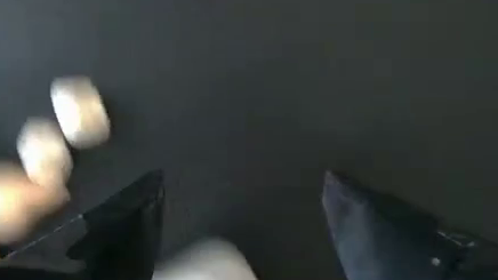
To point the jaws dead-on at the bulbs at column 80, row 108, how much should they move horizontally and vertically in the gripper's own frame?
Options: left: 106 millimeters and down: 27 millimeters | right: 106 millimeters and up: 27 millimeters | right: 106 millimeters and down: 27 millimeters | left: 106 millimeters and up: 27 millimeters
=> left: 106 millimeters and down: 27 millimeters
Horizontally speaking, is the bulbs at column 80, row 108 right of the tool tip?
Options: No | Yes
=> No
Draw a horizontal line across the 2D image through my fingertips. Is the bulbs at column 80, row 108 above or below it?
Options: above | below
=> above
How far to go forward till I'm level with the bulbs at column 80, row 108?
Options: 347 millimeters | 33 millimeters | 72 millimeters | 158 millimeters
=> 158 millimeters
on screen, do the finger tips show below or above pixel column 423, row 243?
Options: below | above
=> above
